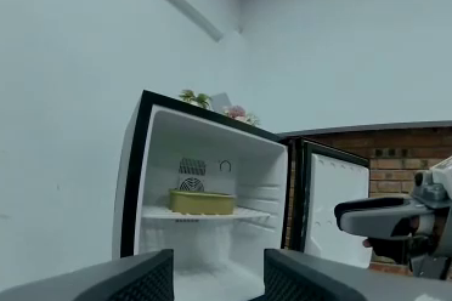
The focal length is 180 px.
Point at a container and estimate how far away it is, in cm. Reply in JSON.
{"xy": [202, 204], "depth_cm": 40.6}
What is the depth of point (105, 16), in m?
0.596
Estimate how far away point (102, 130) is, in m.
0.639
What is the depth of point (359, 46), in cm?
76.2
